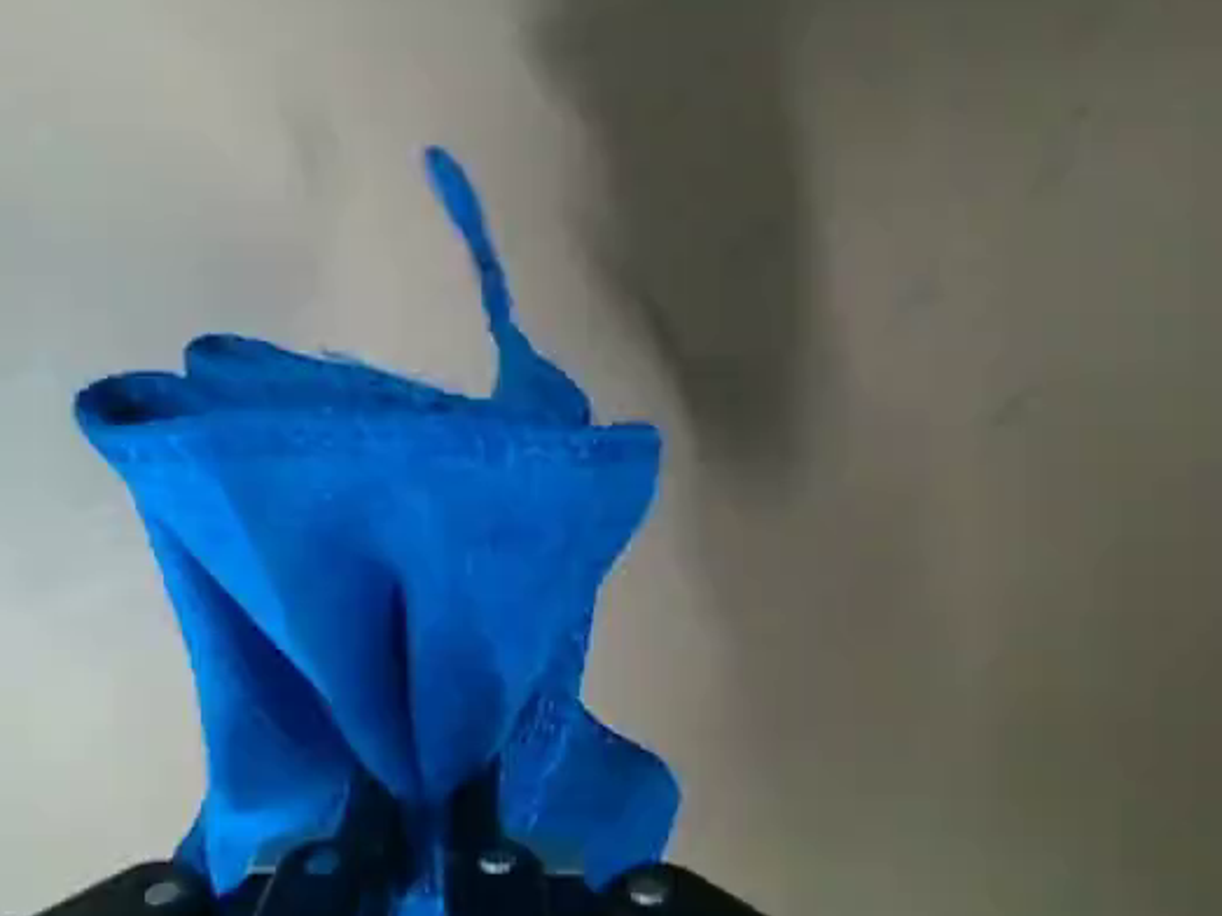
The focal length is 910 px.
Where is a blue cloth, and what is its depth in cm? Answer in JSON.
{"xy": [384, 550], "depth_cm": 12.9}
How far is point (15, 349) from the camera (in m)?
0.278
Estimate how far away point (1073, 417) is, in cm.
30.6
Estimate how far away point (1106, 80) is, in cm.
26.2
